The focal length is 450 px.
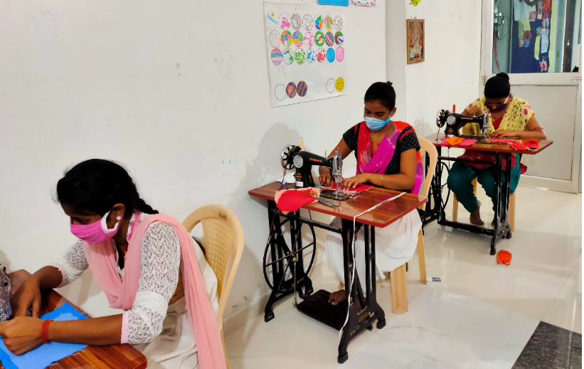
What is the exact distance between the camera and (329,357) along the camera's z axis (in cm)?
219

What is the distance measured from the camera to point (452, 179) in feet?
11.1

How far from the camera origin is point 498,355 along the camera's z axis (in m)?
2.09

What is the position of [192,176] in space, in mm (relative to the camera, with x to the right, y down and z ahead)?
(-478, -39, 2170)

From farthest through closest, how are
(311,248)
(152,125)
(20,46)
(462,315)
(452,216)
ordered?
1. (452,216)
2. (311,248)
3. (462,315)
4. (152,125)
5. (20,46)

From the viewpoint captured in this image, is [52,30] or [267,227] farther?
[267,227]

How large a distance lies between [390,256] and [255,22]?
4.57 feet

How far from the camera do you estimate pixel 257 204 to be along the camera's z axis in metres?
2.53

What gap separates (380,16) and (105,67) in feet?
6.68

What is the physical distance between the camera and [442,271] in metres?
2.95

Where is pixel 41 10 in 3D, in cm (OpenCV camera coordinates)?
(-89, -62, 161)

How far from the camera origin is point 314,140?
2.80 metres

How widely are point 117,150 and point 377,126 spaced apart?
127 centimetres

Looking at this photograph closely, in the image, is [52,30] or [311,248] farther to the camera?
[311,248]

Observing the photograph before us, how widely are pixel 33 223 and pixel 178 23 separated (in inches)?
40.4

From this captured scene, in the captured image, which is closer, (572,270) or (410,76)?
(572,270)

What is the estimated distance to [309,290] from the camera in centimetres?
279

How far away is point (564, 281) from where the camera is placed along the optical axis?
270 centimetres

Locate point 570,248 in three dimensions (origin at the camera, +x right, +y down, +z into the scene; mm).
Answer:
(1916, 439, 3115)

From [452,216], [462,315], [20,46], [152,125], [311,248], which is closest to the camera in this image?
[20,46]

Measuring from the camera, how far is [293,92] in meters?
2.59

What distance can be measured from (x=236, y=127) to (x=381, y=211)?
861mm

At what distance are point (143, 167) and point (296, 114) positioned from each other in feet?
3.30
